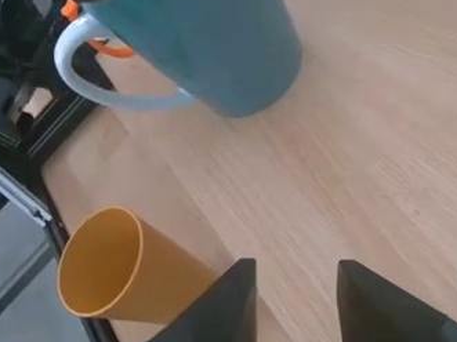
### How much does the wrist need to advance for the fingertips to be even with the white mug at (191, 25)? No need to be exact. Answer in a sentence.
The fingertips would come level with the white mug at (191, 25) after a forward move of 0.14 m.

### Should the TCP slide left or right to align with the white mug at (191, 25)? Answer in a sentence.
Compared with the jaws, the white mug at (191, 25) is off to the left.

